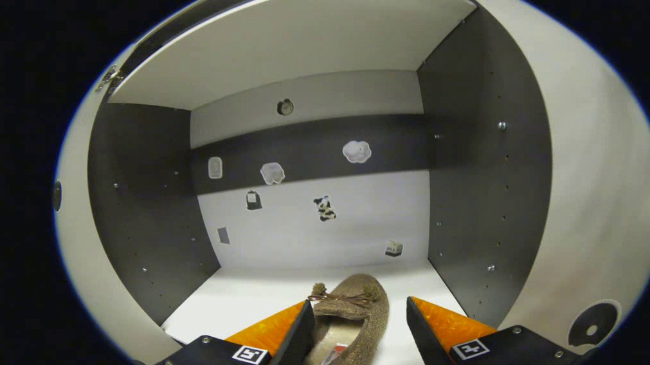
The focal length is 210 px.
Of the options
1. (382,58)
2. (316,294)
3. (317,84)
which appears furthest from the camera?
(317,84)

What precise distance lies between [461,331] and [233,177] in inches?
17.50

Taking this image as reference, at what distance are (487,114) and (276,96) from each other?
353mm

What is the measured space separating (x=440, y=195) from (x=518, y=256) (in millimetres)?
212

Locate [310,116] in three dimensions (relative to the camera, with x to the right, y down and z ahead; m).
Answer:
(-0.031, -0.141, 0.369)

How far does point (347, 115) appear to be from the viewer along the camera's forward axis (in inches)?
14.26

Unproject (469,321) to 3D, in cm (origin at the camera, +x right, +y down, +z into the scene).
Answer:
(8.1, 9.0, 6.9)

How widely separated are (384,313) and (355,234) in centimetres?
20.7

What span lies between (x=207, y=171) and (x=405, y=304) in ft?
1.599

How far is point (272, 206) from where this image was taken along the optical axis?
0.407 m

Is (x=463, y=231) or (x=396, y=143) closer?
(x=463, y=231)

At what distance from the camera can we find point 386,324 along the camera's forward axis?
0.704ft

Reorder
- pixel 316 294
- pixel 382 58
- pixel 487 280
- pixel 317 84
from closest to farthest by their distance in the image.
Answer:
pixel 487 280 → pixel 316 294 → pixel 382 58 → pixel 317 84

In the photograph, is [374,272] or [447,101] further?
[374,272]

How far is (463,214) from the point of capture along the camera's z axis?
0.231 metres

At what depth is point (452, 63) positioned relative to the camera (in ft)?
0.605

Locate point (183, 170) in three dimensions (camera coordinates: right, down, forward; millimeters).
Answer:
(-319, -41, 382)

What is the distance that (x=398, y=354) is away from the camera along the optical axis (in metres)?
0.153

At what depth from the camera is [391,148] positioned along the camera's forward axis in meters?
0.364

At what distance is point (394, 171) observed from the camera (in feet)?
1.219

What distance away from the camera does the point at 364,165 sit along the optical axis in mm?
376

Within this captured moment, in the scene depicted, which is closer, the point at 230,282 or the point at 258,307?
the point at 258,307

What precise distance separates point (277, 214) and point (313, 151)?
0.520 feet
